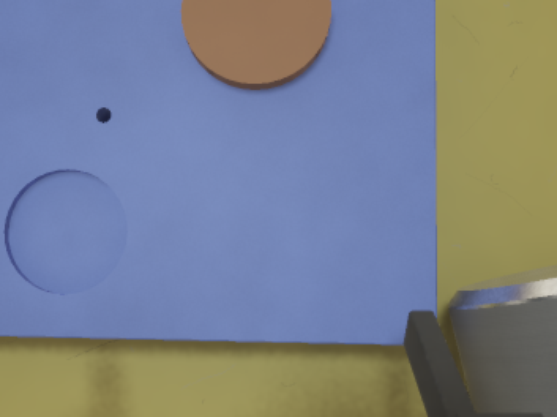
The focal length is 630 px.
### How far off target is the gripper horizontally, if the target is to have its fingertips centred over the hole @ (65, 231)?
About 5.8 cm

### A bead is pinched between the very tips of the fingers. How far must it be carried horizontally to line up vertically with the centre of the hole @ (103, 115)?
About 7.7 cm

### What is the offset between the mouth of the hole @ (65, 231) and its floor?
About 0.3 cm

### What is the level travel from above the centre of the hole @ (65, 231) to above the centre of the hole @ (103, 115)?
About 4.1 cm

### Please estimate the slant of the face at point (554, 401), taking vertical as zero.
About 51°

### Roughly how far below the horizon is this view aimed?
About 83°

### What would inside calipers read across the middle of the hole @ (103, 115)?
About 0.5 cm

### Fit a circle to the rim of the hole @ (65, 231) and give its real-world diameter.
About 4.2 cm

